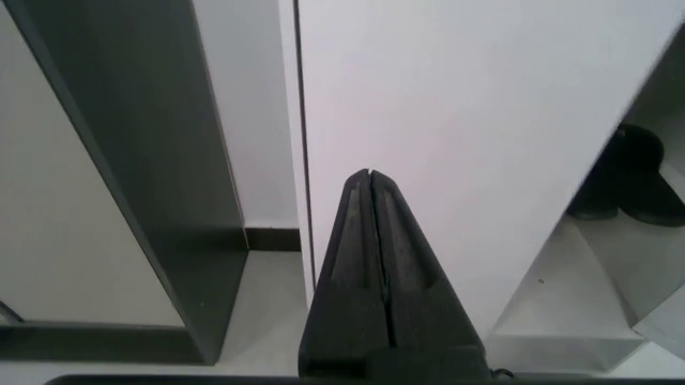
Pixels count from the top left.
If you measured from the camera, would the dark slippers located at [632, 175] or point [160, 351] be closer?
dark slippers located at [632, 175]
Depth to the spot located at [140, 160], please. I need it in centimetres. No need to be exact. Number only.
36
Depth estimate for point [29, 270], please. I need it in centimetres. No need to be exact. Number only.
41
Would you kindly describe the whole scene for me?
The view looks past a black gripper towards a large, plain white panel. A dark grey frame stands on the left, and a dark item rests in an open white compartment on the right. A narrow strip of white wall and a pale floor can be seen between the frame and the panel.
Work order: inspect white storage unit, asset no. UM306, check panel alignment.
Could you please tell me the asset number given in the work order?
The asset number is UM306.
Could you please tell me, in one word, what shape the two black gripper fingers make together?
Triangular
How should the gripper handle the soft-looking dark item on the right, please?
Please approach it slowly through the open side of the compartment and grip it gently by an edge.
